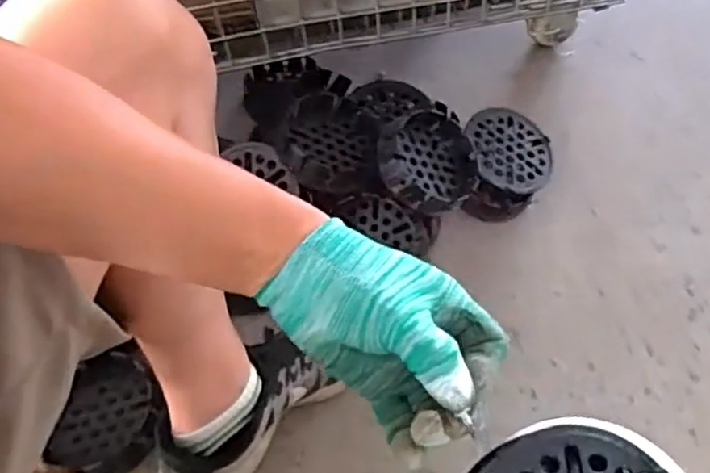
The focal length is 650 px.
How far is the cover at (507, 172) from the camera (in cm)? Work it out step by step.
Endpoints: (501, 107), (501, 222)
True span: about 16.4 cm
Span in pixels = 222 - 107 = 115 px
Depth = focal length * true span / span in pixels = 650 * 16.4 / 115 = 92.7 cm
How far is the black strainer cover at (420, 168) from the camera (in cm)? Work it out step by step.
Endpoints: (427, 109), (427, 215)
True span: about 13.6 cm
Span in pixels = 215 - 109 = 106 px
Depth = focal length * true span / span in pixels = 650 * 13.6 / 106 = 83.4 cm
